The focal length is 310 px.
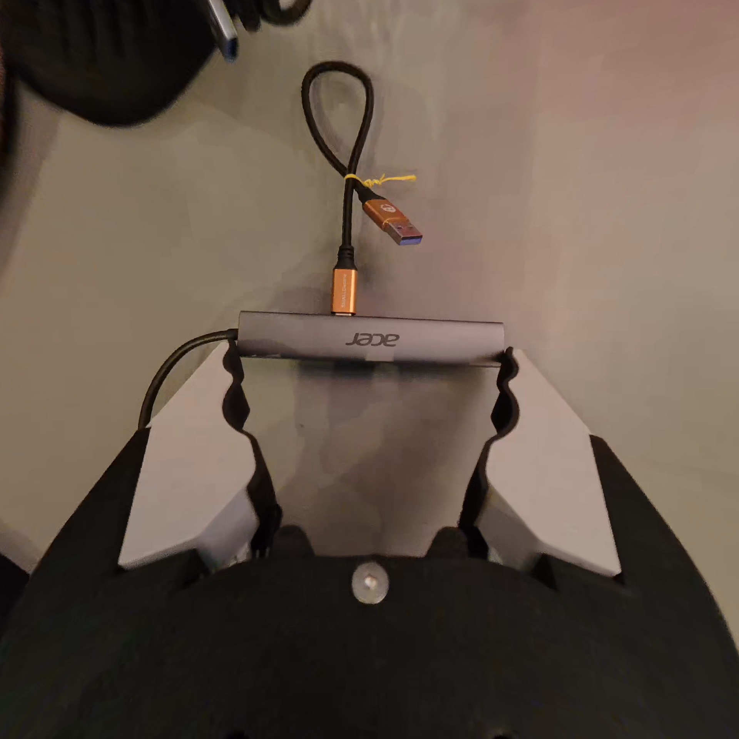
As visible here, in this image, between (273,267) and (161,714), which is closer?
(161,714)

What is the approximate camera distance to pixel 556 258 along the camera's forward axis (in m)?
0.16

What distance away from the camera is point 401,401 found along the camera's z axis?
0.530ft

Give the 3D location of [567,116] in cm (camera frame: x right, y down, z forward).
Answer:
(11.1, -14.1, 17.3)

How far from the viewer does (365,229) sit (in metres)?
0.17

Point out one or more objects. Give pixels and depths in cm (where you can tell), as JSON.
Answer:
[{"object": "yellow tie", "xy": [380, 181]}, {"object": "grey hub", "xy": [370, 340], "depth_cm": 14.2}]

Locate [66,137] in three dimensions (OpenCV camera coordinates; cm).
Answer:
(-19.3, -14.7, 19.7)

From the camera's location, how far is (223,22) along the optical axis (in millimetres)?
95

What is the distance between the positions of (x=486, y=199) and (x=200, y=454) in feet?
0.60

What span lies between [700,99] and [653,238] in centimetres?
8.5

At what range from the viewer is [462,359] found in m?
0.14

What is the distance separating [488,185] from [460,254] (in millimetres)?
43

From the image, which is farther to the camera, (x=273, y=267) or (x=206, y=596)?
(x=273, y=267)

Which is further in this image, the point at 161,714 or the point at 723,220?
the point at 723,220

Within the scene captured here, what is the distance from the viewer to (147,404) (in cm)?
14.6

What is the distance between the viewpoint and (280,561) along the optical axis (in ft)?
0.17

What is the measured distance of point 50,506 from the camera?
168mm

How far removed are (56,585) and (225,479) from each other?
0.03m
